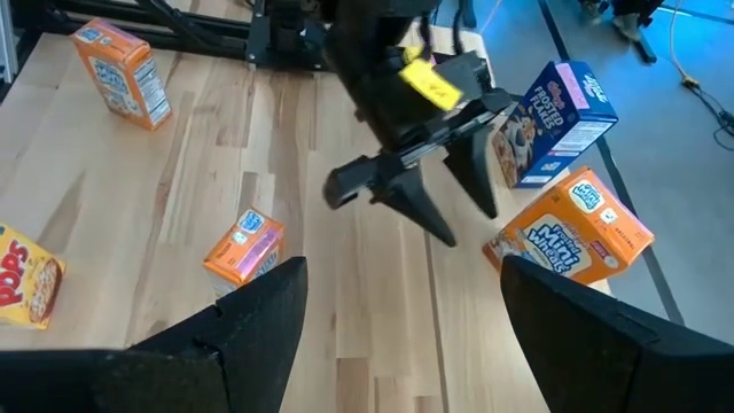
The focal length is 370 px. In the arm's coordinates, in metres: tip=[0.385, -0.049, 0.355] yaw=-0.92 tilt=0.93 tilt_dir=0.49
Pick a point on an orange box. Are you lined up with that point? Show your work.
Orange box: pixel (575, 233)
Where the gripper would land if lowered straight down: (313, 392)
Error right in the picture ≈ 0.168 m
Error up in the picture ≈ 0.089 m
Picture right, in the arm's axes = (cos(yaw), sin(yaw)) = (cos(-0.92), sin(-0.92)) = (0.606, -0.796)
Picture up, in the arm's axes = (-sin(yaw), cos(yaw)) = (0.796, 0.606)
Move = error right * picture right + error up * picture up = 0.168 * (0.606, -0.796) + 0.089 * (0.796, 0.606) = (0.173, -0.080) m
Goal = tip + move = (0.385, -0.049) + (0.173, -0.080) = (0.558, -0.129) m
Distance to move = sqrt(0.173^2 + (-0.080)^2) = 0.191 m
Lined up (within 0.02 m)? 0.191 >= 0.02, so no
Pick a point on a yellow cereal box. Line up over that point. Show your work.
Yellow cereal box: pixel (31, 270)
Where the gripper would land if lowered straight down: (313, 392)
Error right in the picture ≈ -0.285 m
Error up in the picture ≈ 0.093 m
Picture right, in the arm's axes = (cos(yaw), sin(yaw)) = (cos(-0.92), sin(-0.92)) = (0.606, -0.796)
Picture up, in the arm's axes = (-sin(yaw), cos(yaw)) = (0.796, 0.606)
Move = error right * picture right + error up * picture up = -0.285 * (0.606, -0.796) + 0.093 * (0.796, 0.606) = (-0.099, 0.283) m
Goal = tip + move = (0.385, -0.049) + (-0.099, 0.283) = (0.286, 0.234) m
Distance to move = sqrt((-0.099)^2 + 0.283^2) = 0.300 m
Lined up to begin with (within 0.02 m)? 0.300 >= 0.02, so no
